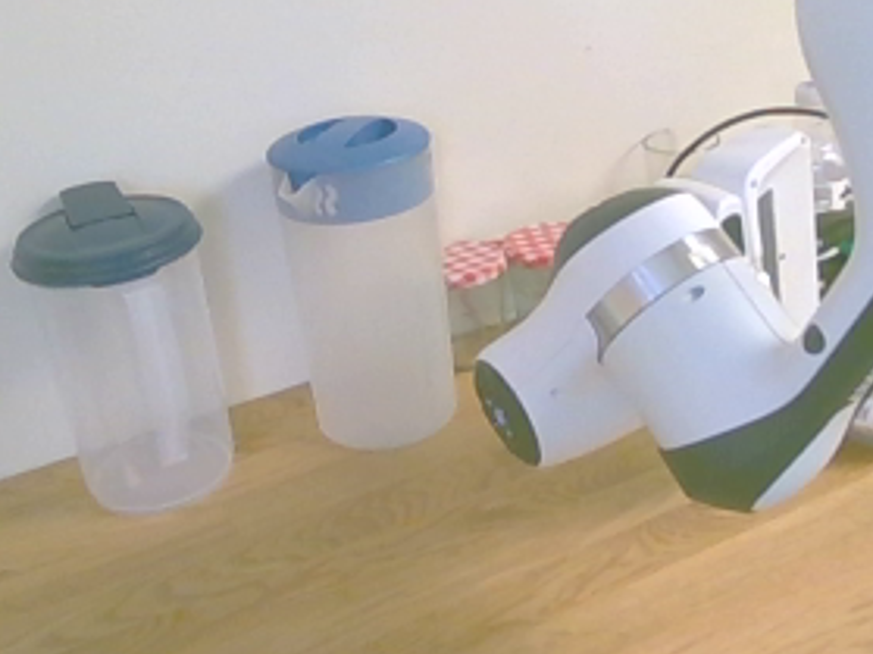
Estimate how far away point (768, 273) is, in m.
0.804
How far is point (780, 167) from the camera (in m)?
0.780
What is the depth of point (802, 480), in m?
0.625
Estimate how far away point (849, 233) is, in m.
0.858
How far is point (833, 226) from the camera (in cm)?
84.5
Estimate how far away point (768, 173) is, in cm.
77.2
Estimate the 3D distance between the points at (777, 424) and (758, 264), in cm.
21.3
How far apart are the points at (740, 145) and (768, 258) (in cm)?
7.7
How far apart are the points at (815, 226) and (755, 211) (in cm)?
7.2
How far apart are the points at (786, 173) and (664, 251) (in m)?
0.184
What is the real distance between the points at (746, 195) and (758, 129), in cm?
6.1
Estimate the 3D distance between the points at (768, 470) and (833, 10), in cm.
23.2
